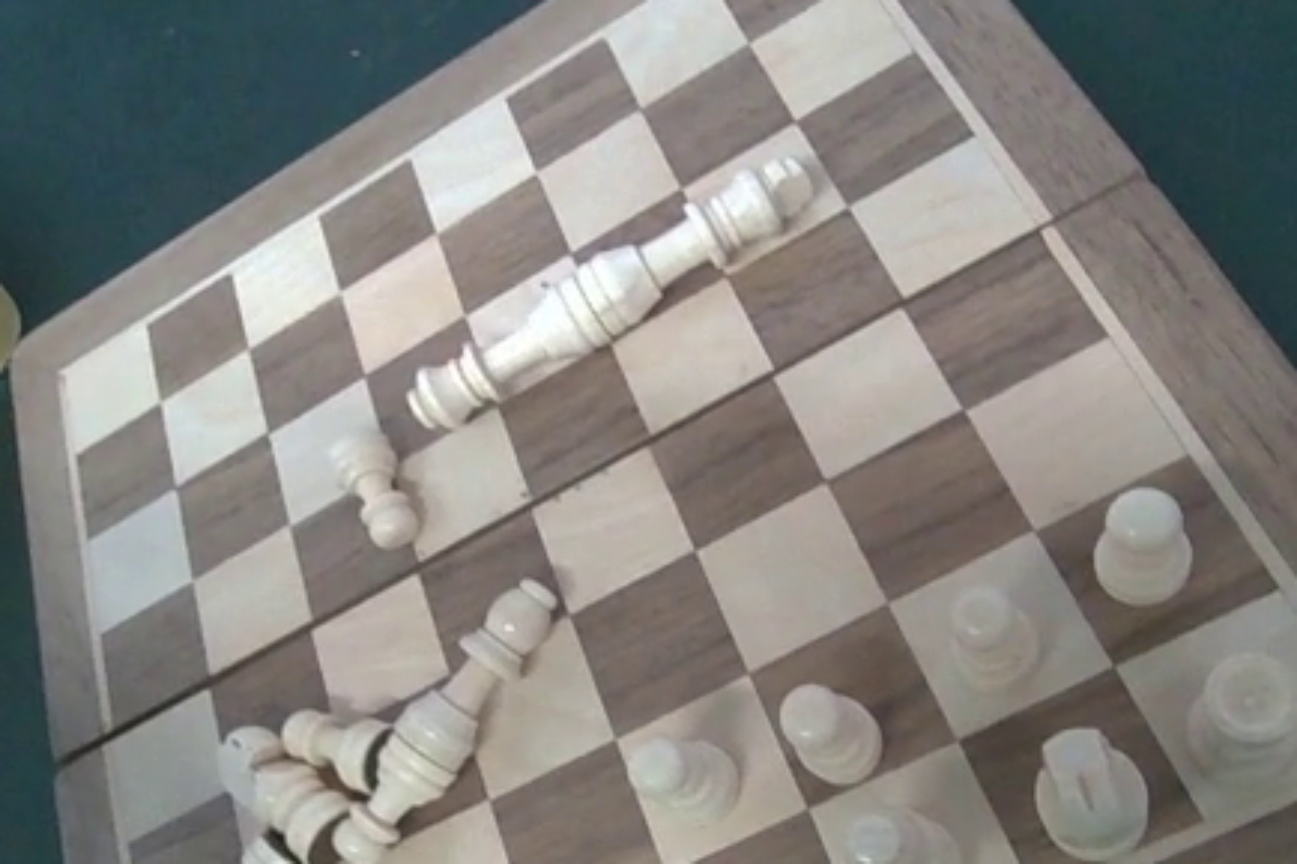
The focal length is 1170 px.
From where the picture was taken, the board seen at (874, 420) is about 24.0 centimeters away.
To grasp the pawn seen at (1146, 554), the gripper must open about 1.5 centimeters.
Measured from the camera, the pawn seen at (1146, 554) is 19.4 centimeters away.
